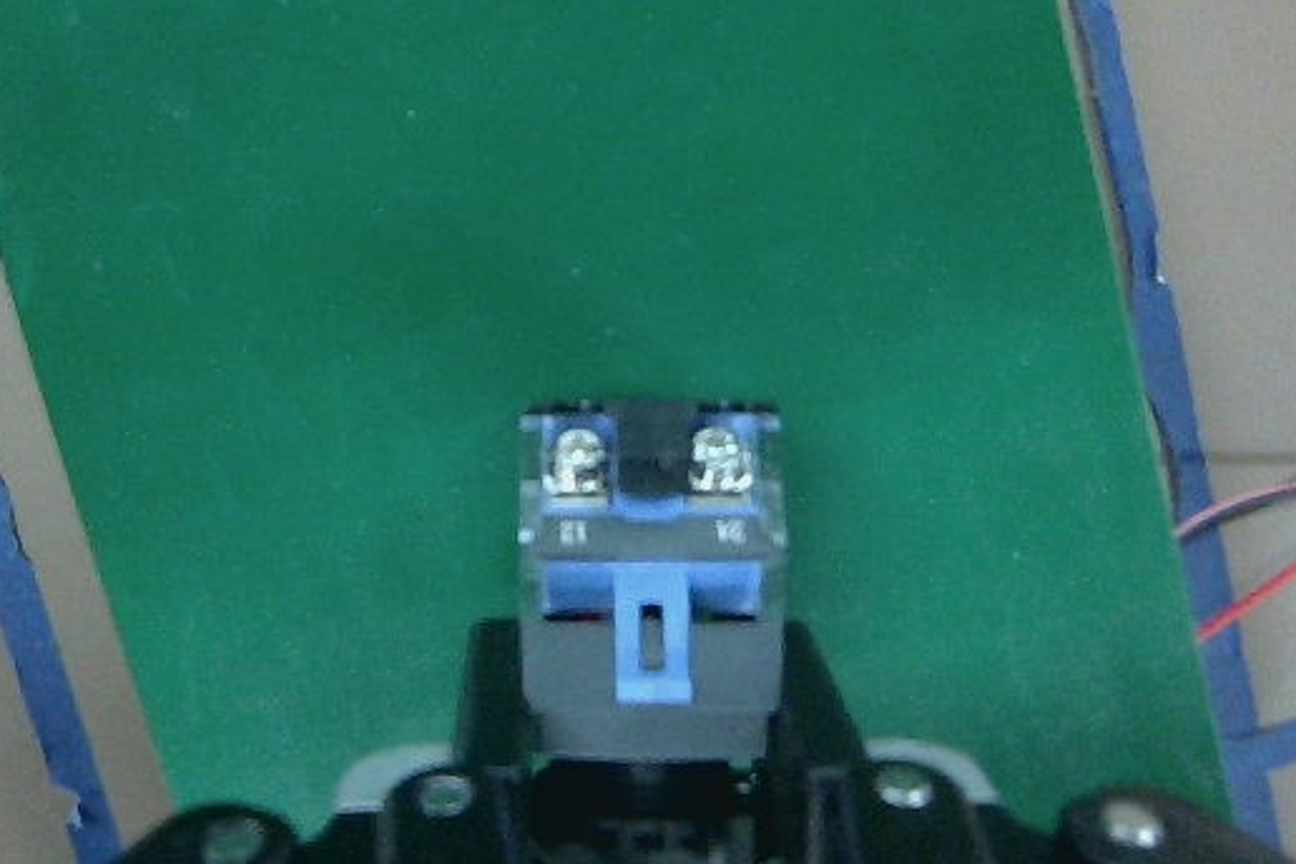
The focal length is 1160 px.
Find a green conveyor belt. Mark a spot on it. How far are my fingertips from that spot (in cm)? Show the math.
Where the fingertips would meet: pixel (640, 700), depth ≈ 16.0 cm
Green conveyor belt: pixel (443, 51), depth ≈ 15.6 cm
Ahead = object depth − fingertip depth = 15.6 − 16.0 = -0.4 cm
Right of the fingertips ≈ -2.7 cm
Down from the fingertips ≈ -8.9 cm
Straight-line distance = √(ahead² + right² + down²) = √((-0.4)² + (-2.7)² + (-8.9)²) = 9.3 cm
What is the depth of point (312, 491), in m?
0.160
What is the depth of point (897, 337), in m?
0.161
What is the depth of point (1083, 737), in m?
0.167
